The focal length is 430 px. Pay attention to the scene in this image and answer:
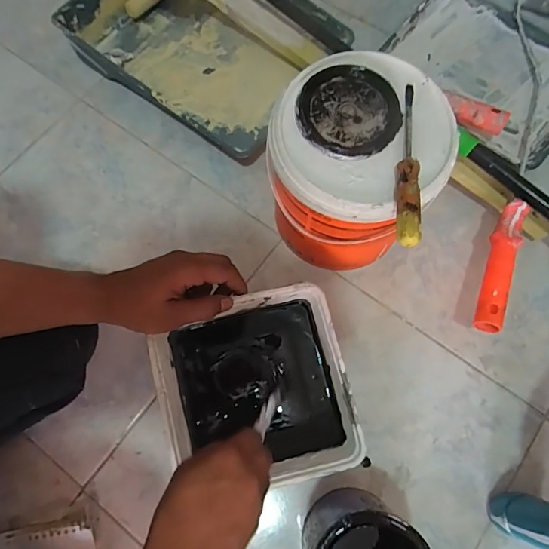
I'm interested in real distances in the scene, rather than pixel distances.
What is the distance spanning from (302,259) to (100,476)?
357 mm

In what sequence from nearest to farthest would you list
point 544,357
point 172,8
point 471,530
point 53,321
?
point 53,321 → point 471,530 → point 544,357 → point 172,8

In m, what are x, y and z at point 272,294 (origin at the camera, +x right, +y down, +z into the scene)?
(-0.002, 0.022, 0.468)

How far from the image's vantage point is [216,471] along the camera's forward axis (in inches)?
13.71

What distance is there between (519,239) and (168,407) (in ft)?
1.446

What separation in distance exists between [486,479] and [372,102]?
1.437 feet

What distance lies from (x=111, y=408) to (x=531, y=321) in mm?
540

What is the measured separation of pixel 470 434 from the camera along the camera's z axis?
508mm

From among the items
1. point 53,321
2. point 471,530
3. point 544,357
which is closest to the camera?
point 53,321

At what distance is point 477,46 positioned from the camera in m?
0.656

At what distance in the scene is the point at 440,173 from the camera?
0.400m

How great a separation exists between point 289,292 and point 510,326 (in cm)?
30.1

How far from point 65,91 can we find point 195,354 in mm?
469

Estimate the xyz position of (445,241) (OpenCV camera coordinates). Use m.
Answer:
(0.233, -0.045, 0.583)

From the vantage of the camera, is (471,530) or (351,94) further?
(471,530)

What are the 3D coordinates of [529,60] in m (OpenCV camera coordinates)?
(0.381, -0.320, 0.639)

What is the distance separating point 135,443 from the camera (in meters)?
0.508

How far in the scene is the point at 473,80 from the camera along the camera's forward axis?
629 millimetres

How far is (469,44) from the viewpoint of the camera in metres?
0.655

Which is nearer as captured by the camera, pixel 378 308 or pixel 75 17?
pixel 378 308

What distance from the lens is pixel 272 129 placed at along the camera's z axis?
16.60 inches

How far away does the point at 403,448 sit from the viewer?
1.645ft

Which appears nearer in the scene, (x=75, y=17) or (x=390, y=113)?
(x=390, y=113)
